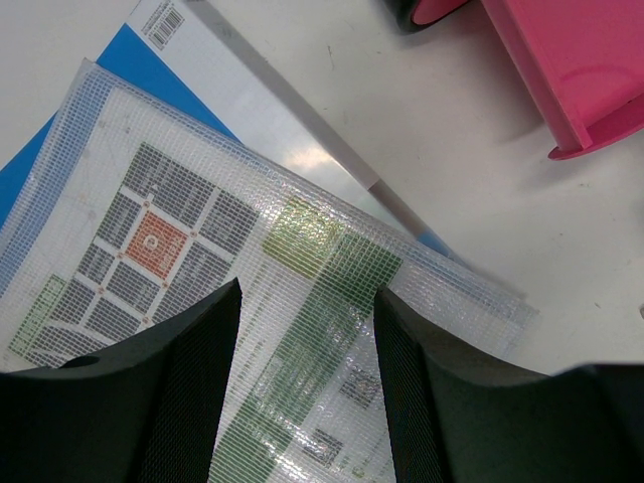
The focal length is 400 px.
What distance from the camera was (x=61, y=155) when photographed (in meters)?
0.259

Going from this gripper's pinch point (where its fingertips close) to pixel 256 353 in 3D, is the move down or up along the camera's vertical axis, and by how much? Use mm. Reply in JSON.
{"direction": "down", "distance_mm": 51}

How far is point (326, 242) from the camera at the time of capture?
23.8 cm

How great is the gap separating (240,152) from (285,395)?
15.4 cm

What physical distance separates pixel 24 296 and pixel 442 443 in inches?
11.60

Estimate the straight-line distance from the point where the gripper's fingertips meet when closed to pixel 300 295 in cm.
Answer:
9.4

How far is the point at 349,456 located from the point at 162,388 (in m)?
0.198

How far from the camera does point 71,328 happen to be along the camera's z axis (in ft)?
0.853

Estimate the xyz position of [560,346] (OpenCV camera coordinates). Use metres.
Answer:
(0.154, 0.066, 0.250)

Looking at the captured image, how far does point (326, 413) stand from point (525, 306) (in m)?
0.136

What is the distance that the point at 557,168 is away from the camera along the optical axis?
0.818 feet

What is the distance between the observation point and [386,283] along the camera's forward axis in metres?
0.235

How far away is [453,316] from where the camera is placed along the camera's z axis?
0.761 ft

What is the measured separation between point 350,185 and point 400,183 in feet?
0.121

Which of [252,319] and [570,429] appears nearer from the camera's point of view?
[570,429]

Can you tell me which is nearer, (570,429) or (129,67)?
(570,429)

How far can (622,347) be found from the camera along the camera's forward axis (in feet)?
0.813

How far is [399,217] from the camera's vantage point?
245mm

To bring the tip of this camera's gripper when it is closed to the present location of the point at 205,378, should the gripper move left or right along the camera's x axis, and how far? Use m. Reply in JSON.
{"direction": "left", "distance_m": 0.026}

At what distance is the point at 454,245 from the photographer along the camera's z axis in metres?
0.252

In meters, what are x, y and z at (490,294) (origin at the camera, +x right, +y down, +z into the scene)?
(0.100, 0.030, 0.231)

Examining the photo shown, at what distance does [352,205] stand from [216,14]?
15.6cm

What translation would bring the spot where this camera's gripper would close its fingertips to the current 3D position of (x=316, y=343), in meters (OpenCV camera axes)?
(0.003, 0.044, 0.093)

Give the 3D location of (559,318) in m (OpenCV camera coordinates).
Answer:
(0.153, 0.048, 0.250)

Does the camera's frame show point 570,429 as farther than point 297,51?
No
